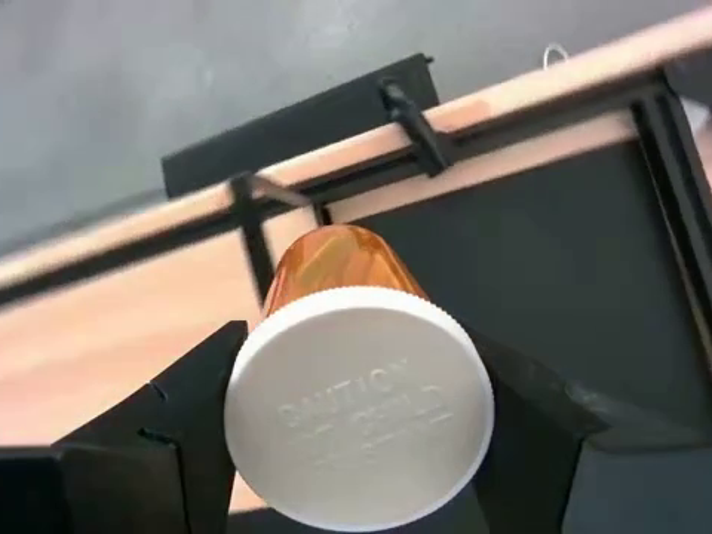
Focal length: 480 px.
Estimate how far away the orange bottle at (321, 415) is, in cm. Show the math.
Real size: about 4.4 cm
Opposite edges: (247, 482), (441, 309)
Apparent size = sqrt((441 - 247)^2 + (482 - 309)^2) = 260 px
Distance = focal length * real size / apparent size = 480 * 4.4 / 260 = 8.1 cm
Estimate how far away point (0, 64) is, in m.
1.507
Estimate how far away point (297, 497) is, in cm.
8.3
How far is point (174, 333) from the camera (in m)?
0.358
